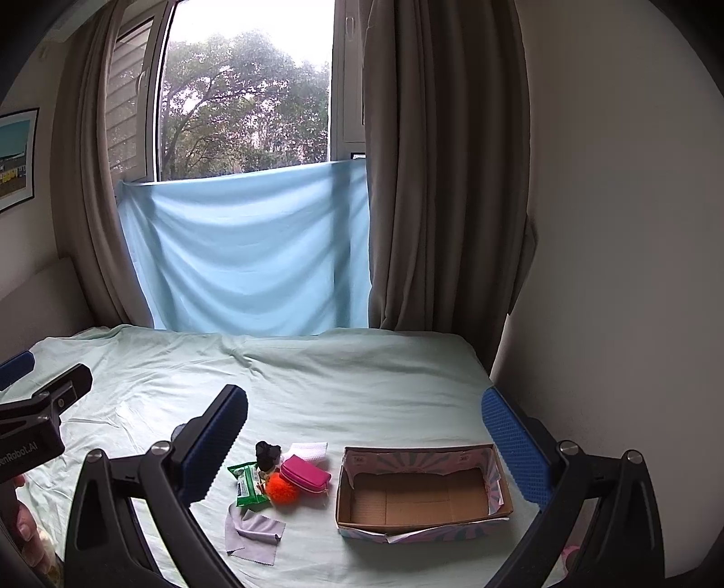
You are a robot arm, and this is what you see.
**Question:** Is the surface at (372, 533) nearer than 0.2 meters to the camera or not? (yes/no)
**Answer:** No

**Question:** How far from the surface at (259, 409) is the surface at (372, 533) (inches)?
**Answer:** I get 18.2 inches.

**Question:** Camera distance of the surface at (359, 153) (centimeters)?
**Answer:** The camera is 93.0 centimeters from the surface at (359, 153).

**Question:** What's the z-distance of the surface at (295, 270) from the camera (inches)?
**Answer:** That's 43.8 inches.

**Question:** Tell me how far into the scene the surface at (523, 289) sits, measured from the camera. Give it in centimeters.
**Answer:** Its depth is about 83.2 centimeters.

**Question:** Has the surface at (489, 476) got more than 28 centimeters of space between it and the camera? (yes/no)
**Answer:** Yes

